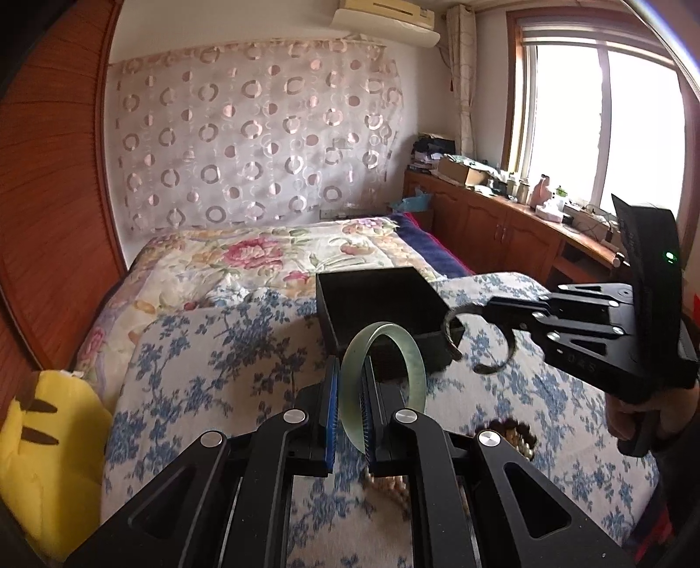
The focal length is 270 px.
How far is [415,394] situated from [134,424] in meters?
0.259

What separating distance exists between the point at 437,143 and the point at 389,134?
0.402 m

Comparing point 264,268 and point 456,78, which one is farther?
point 456,78

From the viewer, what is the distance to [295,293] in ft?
2.787

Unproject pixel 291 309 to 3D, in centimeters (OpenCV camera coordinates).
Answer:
(-7.6, 1.5, 34.5)

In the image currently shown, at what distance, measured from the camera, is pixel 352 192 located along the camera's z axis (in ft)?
6.847

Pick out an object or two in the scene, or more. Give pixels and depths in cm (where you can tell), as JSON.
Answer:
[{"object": "open black box", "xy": [385, 301], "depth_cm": 34.1}, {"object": "cuff", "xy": [494, 366]}, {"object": "blue-flowered bedspread", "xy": [209, 358], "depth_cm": 26.4}, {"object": "pale green jade bangle", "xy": [414, 372]}, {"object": "yellow plush toy", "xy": [48, 454]}]

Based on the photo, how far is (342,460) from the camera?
186 mm

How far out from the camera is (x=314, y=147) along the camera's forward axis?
1.807 m

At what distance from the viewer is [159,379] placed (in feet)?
0.752

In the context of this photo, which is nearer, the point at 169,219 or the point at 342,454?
the point at 342,454

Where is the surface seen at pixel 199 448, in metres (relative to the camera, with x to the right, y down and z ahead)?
(-0.040, 0.040, 0.055)

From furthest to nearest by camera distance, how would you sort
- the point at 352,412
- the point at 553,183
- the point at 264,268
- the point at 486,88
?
the point at 486,88, the point at 553,183, the point at 264,268, the point at 352,412

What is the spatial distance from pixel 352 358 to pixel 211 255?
1164mm

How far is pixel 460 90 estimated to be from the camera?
152.7 centimetres

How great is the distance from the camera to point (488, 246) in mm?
1505

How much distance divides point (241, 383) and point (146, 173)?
6.816 feet

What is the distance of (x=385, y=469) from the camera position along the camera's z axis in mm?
61
